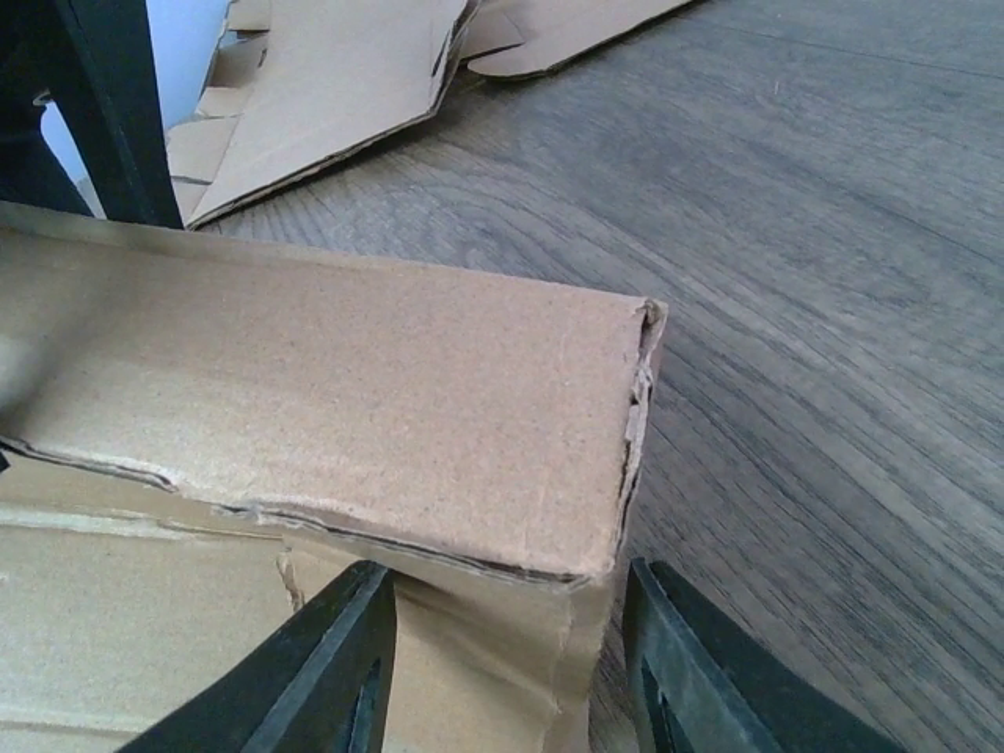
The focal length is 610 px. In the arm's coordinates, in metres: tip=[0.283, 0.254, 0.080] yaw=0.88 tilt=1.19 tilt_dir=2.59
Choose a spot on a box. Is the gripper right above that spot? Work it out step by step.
Box: pixel (377, 408)
Where the gripper would land: (509, 597)
Error right in the image ≈ -0.010 m
Error up in the image ≈ 0.017 m
Image right, in the arm's axes = (cos(yaw), sin(yaw)) = (cos(0.88), sin(0.88)) = (0.637, 0.771)
Image up, in the arm's axes = (-sin(yaw), cos(yaw)) = (-0.771, 0.637)
Move = error right × image right + error up × image up = -0.010 × (0.637, 0.771) + 0.017 × (-0.771, 0.637) = (-0.019, 0.003) m
Goal = tip + move = (0.283, 0.254) + (-0.019, 0.003) = (0.264, 0.257) m
Length of the move = √((-0.019)² + 0.003²) = 0.019 m
Lined up (within 0.02 m)? 0.019 < 0.02, so yes
